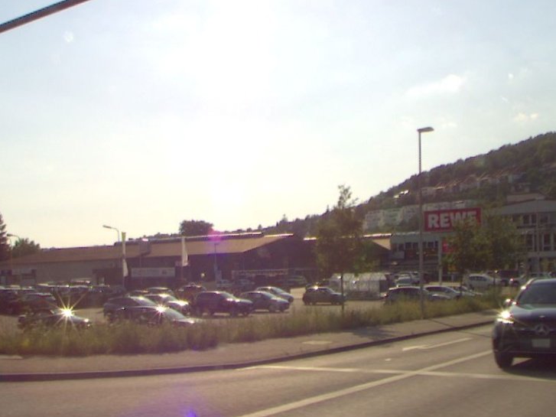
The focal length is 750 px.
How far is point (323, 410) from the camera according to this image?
29.5 feet

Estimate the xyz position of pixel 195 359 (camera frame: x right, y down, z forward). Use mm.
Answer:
(-1656, 2915, 14750)

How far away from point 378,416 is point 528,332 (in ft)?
19.9

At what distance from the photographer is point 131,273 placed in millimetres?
73979

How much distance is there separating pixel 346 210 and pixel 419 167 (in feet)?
16.1

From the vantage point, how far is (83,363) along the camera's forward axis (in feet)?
43.7

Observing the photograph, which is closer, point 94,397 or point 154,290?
point 94,397

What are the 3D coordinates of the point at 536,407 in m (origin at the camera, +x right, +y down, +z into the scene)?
(3.18, 2.38, 9.54)

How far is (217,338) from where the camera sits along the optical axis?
18.7 meters

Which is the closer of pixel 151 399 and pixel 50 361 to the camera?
pixel 151 399

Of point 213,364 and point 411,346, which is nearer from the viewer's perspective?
point 213,364

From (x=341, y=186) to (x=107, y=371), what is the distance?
61.4 ft

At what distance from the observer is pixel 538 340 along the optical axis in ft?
44.6

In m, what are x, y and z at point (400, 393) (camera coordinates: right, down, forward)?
(1.72, 2.54, 10.76)

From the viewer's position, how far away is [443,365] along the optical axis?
591 inches

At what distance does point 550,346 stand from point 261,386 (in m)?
5.42

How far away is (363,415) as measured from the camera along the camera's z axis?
8725 mm

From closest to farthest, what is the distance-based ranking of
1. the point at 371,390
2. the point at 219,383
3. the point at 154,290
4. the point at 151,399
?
the point at 151,399 < the point at 371,390 < the point at 219,383 < the point at 154,290

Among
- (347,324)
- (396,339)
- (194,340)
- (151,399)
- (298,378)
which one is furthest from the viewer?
(347,324)

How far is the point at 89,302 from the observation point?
220 feet

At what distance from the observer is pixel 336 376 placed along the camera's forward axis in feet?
42.2

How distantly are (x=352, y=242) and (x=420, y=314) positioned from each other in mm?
5405

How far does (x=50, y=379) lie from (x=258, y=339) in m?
9.17
